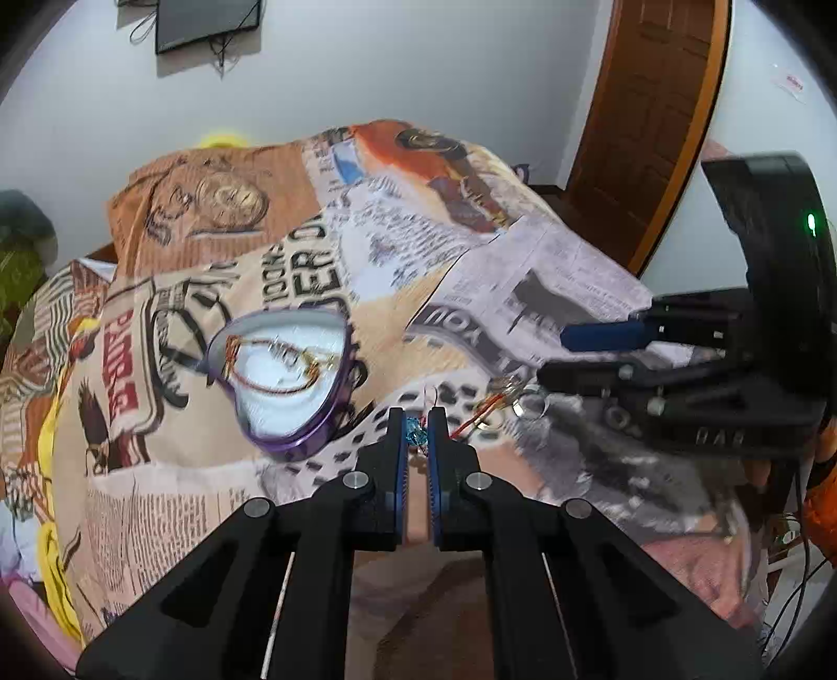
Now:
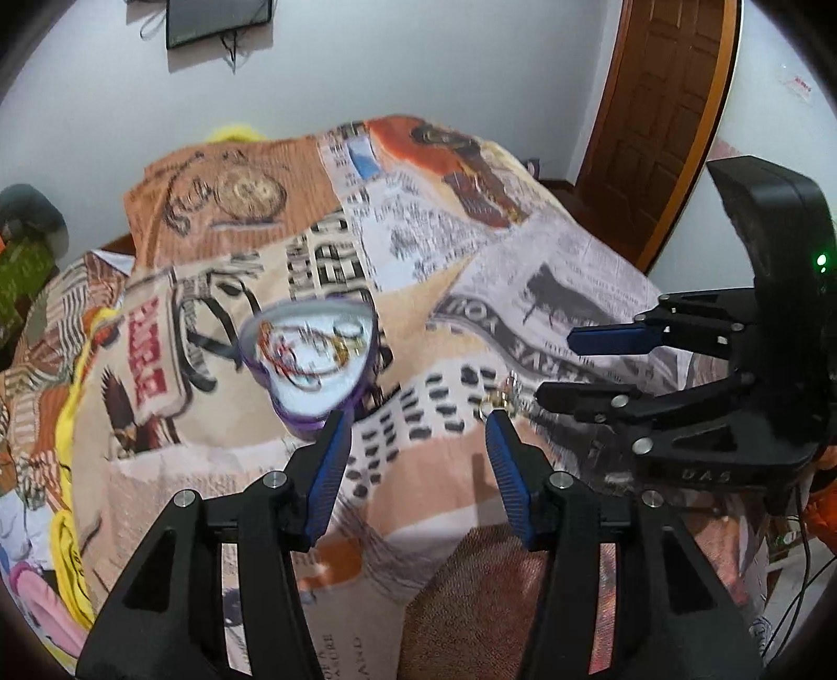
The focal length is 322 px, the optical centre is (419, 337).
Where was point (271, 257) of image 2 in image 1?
[247, 266]
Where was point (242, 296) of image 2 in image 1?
[215, 307]
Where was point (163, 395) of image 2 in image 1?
[134, 410]
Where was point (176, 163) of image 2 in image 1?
[158, 170]
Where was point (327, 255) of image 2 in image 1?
[303, 263]
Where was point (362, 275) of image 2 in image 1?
[338, 284]
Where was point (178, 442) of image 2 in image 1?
[148, 460]
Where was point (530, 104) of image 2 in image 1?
[520, 109]
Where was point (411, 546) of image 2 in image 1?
[383, 581]
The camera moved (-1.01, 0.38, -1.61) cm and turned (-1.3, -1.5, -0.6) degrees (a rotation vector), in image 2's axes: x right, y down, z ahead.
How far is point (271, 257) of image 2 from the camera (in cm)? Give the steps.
Match in image 1: (247, 266)
Lens distortion: too large to triangulate
Estimated depth ~ 34.3 cm
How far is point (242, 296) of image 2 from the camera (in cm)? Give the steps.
Match in image 1: (215, 307)
Lens distortion: too large to triangulate
Estimated depth ~ 25.1 cm
